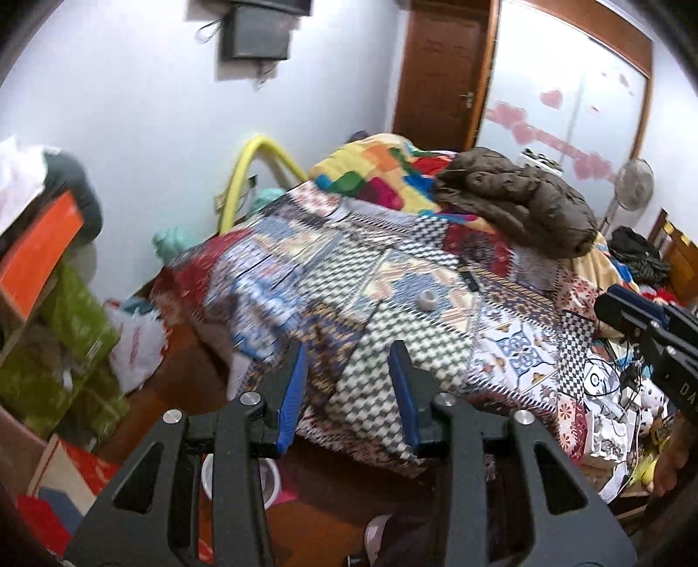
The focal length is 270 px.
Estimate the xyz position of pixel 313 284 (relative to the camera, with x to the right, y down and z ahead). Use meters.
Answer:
(-0.071, 0.006, 0.526)

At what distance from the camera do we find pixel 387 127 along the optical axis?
2719mm

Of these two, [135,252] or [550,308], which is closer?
[550,308]

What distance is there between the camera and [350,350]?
0.431 m

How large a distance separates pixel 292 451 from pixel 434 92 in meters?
3.152

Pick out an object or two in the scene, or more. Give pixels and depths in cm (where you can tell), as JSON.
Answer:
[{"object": "small white ring-shaped roll", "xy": [428, 300]}, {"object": "patterned bedspread", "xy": [332, 279], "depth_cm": 54.0}, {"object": "brown jacket", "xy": [519, 201], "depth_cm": 60.9}, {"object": "white bowl", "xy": [266, 480]}, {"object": "white plastic bag", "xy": [135, 349], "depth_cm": 67.8}, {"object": "colourful blanket", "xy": [371, 170], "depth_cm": 86.4}]

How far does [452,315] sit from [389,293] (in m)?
0.131

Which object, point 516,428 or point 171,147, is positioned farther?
point 171,147

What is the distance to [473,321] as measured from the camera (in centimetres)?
48.2

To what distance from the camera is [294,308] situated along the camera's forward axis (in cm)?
45.9

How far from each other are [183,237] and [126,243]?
30.0 cm

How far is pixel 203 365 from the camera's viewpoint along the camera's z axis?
831mm

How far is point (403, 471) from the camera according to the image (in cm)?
40.0

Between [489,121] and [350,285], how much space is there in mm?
2120

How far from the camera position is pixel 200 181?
104.9 cm

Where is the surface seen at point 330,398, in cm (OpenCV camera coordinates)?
(-3.2, 20.0, 42.2)

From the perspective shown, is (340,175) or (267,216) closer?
(267,216)

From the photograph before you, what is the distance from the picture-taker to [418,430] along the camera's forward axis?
0.229ft
